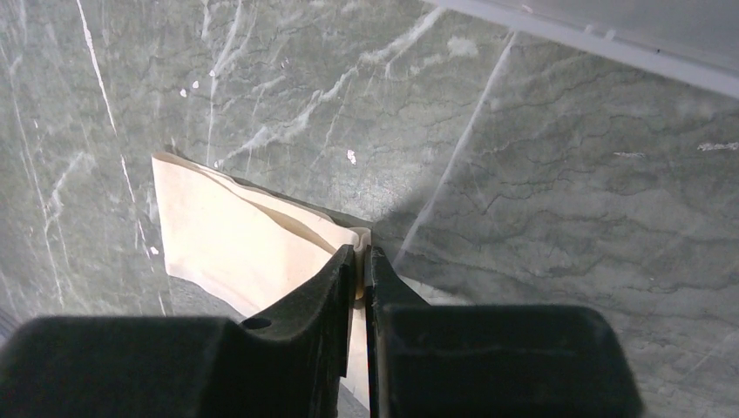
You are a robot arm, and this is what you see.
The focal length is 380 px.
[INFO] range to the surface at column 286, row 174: 16.1 centimeters
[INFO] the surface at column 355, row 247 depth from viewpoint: 15.4 centimeters
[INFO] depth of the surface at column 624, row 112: 9.5 centimeters
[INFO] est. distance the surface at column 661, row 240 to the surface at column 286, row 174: 13.2 centimeters
